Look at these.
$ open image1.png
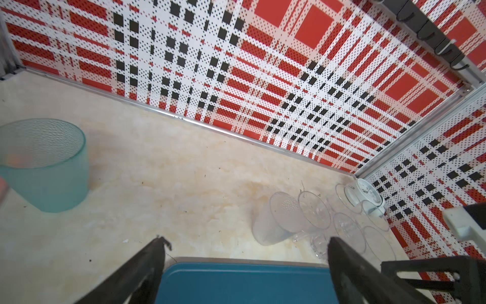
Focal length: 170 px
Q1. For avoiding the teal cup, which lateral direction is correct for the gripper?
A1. Right.

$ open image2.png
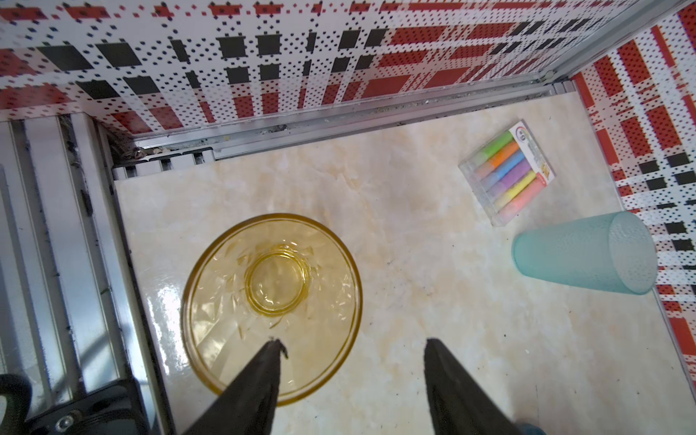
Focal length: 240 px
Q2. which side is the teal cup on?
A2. Right.

